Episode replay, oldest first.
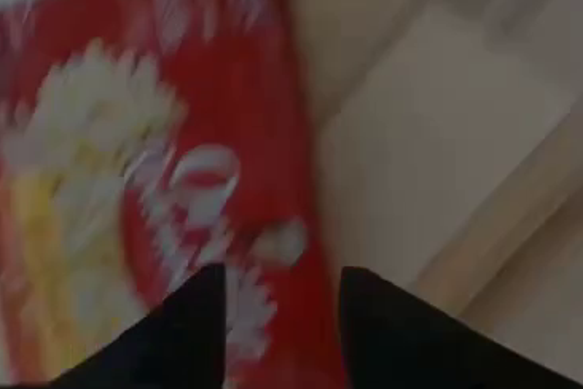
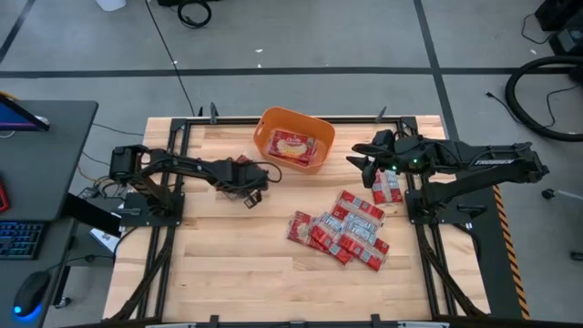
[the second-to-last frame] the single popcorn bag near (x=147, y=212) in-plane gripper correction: 1.4 inches to the left, then 0.3 inches up
